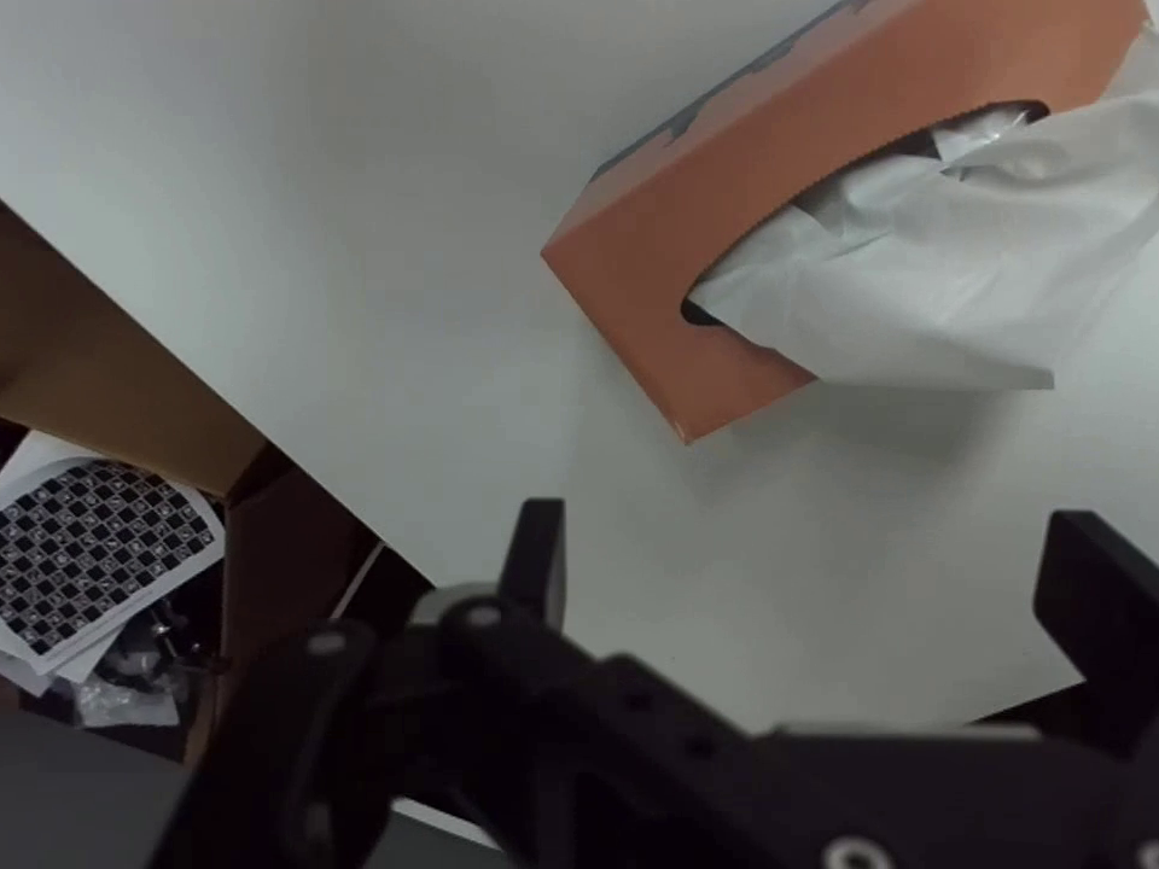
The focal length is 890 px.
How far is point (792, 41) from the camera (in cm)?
41.6
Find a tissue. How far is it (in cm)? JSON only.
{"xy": [950, 266], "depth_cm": 30.3}
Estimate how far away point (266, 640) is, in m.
1.27
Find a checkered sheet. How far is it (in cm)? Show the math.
Position in the image: (75, 561)
Edges: (23, 481), (118, 620)
Apparent size = sqrt((118 - 23)**2 + (620 - 481)**2) = 168 px
True size ~ 21.0 cm
Depth = focal length * true size / apparent size = 890 * 21.0 / 168 = 111.2 cm
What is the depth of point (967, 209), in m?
0.30
